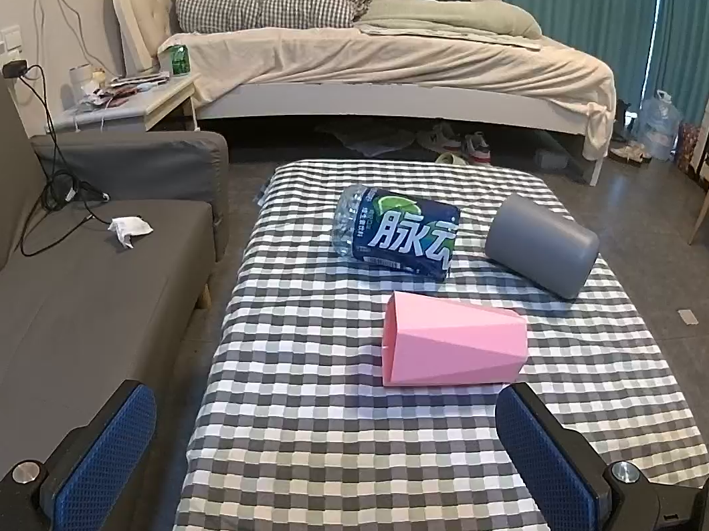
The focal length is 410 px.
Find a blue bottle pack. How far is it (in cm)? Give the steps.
Location: (379, 228)
Endpoints: (334, 215), (453, 244)
Span in the image = sqrt((453 - 334)^2 + (244 - 215)^2) = 122 px
True span ≈ 10.7 cm
Distance = focal length * true span / span in the image = 410 * 10.7 / 122 = 36.0 cm
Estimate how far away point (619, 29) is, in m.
2.40
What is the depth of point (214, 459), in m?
0.24
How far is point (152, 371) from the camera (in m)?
0.59
